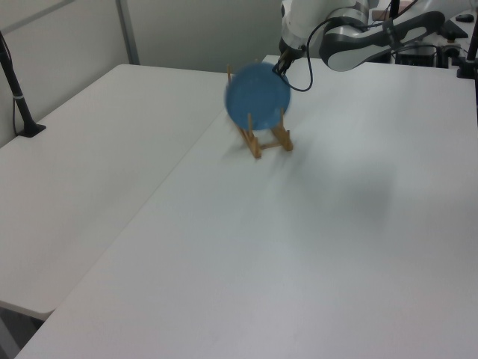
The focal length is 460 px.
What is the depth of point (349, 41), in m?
0.966
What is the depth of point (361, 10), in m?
1.001
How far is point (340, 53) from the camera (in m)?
0.978
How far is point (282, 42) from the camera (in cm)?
114.4
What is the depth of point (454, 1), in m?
0.870
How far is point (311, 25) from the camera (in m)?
1.029
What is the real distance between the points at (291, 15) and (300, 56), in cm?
14.7
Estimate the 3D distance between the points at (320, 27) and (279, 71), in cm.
17.2
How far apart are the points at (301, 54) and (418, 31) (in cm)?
32.2
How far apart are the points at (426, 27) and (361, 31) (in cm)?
13.7
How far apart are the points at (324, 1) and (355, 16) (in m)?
0.081
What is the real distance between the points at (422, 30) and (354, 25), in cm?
14.2
